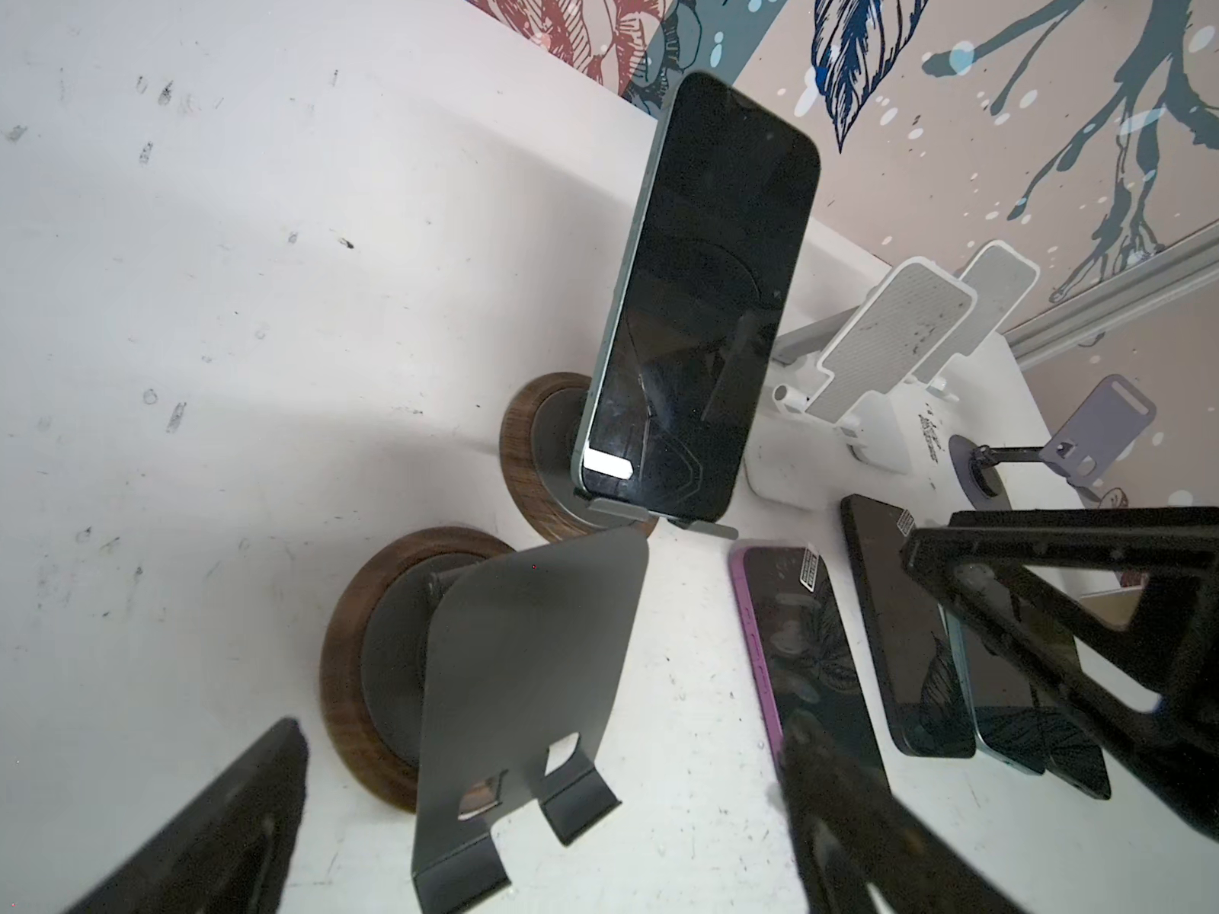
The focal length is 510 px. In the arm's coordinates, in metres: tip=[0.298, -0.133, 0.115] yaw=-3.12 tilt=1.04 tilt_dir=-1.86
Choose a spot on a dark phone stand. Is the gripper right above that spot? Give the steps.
Dark phone stand: pixel (545, 410)
Spot straight below the gripper: (450, 744)
Offset right in the image ≈ 0.055 m
Offset up in the image ≈ 0.136 m
Image right, in the arm's axes = (cos(yaw), sin(yaw)) = (cos(-3.12), sin(-3.12)) = (-1.000, -0.022)
Image up, in the arm's axes = (-sin(yaw), cos(yaw)) = (0.022, -1.000)
Move = offset right × image right + offset up × image up = 0.055 × (-1.000, -0.022) + 0.136 × (0.022, -1.000) = (-0.052, -0.137) m
Goal = tip + move = (0.298, -0.133) + (-0.052, -0.137) = (0.246, -0.270) m
Distance to move = √((-0.052)² + (-0.137)²) = 0.147 m
Lined up (within 0.02 m)? 0.147 ≥ 0.02, so no
